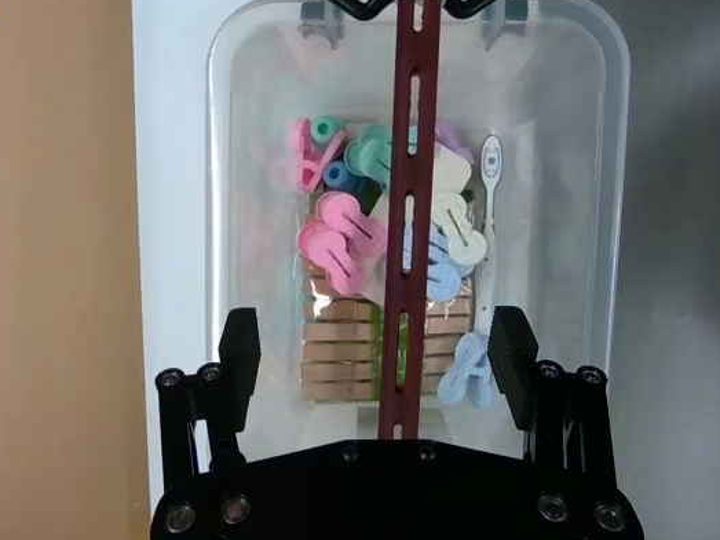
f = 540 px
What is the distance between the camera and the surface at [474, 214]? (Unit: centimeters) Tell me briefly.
The surface at [474, 214] is at a depth of 40.1 centimeters.
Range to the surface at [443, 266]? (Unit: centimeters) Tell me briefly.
The camera is separated from the surface at [443, 266] by 36.9 centimeters.
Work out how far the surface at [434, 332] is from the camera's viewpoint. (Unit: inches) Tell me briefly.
The camera sees the surface at [434, 332] at a depth of 15.9 inches.
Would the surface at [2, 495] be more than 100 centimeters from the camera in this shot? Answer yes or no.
no
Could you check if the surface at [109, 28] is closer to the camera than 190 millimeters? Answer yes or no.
no
